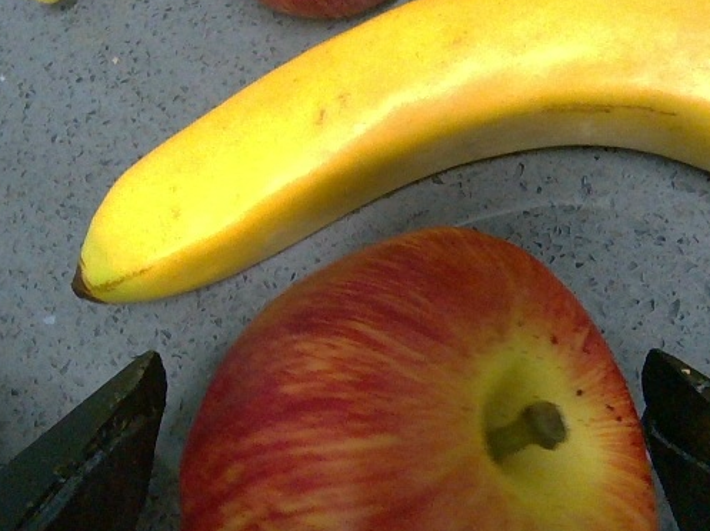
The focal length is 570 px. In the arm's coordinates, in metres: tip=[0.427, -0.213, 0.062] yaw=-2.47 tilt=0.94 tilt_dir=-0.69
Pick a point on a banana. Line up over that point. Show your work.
Banana: at (667, 60)
Where the gripper would land: (392, 360)
Error right in the image ≈ 0.055 m
Error up in the image ≈ 0.057 m
Image right, in the arm's axes = (cos(yaw), sin(yaw)) = (cos(-2.47), sin(-2.47)) = (-0.783, -0.622)
Image up, in the arm's axes = (-sin(yaw), cos(yaw)) = (0.622, -0.783)
Move = error right × image right + error up × image up = 0.055 × (-0.783, -0.622) + 0.057 × (0.622, -0.783) = (-0.008, -0.079) m
Target = tip + move = (0.427, -0.213) + (-0.008, -0.079) = (0.419, -0.292) m
Distance to move = √((-0.008)² + (-0.079)²) = 0.079 m
Lined up already (within 0.02 m)? 0.079 ≥ 0.02, so no
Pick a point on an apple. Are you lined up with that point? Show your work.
Apple: at (420, 411)
Where the gripper would land: (392, 360)
Error right in the image ≈ 0.008 m
Error up in the image ≈ -0.011 m
Image right, in the arm's axes = (cos(yaw), sin(yaw)) = (cos(-2.47), sin(-2.47)) = (-0.783, -0.622)
Image up, in the arm's axes = (-sin(yaw), cos(yaw)) = (0.622, -0.783)
Move = error right × image right + error up × image up = 0.008 × (-0.783, -0.622) + (-0.011) × (0.622, -0.783) = (-0.013, 0.004) m
Target = tip + move = (0.427, -0.213) + (-0.013, 0.004) = (0.414, -0.209) m
Distance to move = √((-0.013)² + 0.004²) = 0.014 m
Lined up (within 0.02 m)? 0.014 < 0.02, so yes
